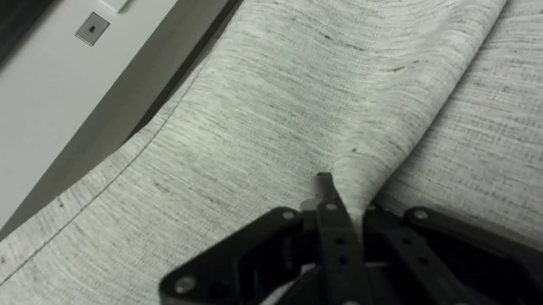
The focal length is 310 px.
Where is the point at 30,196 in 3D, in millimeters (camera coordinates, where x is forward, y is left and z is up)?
(1163, 903, -164)

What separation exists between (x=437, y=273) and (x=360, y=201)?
0.05 m

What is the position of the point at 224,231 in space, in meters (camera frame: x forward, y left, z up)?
(0.171, 0.026, -0.043)

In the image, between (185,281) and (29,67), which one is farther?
(29,67)

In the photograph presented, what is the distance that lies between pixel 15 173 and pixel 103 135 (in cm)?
31.6

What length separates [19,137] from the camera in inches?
44.58

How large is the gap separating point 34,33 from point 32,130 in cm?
34.9

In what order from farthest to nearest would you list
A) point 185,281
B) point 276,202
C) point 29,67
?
point 29,67, point 276,202, point 185,281

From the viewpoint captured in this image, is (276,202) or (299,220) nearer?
(299,220)

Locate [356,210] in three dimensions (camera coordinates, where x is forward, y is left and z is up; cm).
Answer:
(12.6, -3.4, -2.4)

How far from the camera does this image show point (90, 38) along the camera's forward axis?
114.5 centimetres

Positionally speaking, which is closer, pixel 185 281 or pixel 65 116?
pixel 185 281

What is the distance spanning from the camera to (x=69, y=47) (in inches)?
44.76

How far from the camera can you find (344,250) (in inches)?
3.66

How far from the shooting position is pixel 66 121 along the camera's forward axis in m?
1.15

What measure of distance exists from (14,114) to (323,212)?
4.570 ft

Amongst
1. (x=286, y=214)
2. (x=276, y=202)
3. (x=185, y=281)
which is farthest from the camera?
(x=276, y=202)

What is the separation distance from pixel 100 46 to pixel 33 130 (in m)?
0.39

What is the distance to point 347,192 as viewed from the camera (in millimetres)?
140

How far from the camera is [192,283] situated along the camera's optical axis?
0.284 ft

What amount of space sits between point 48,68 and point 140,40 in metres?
0.34

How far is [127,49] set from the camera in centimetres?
117.0

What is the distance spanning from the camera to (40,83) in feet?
3.71
